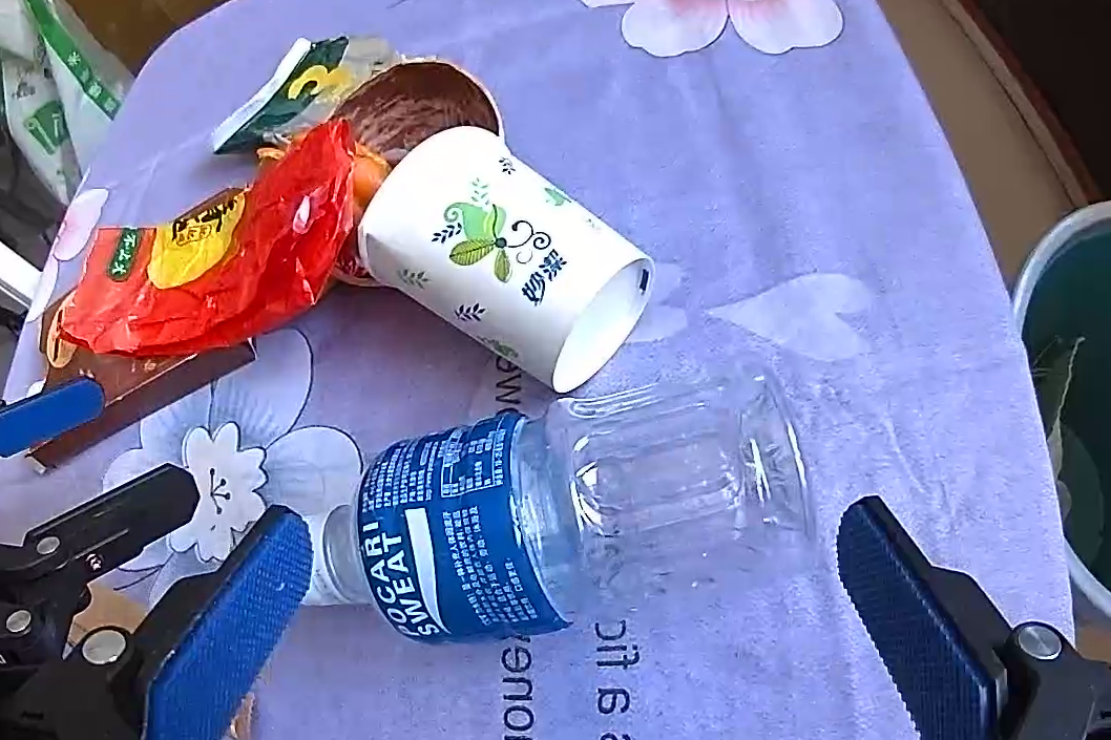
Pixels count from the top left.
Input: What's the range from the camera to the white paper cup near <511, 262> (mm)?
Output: ~190 mm
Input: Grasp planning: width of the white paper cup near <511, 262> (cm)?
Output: ~5.6 cm
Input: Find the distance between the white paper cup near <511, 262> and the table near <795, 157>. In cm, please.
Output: ~13.7 cm
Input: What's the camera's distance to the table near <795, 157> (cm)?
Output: ~25.2 cm
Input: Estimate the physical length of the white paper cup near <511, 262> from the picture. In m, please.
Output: ~0.099 m
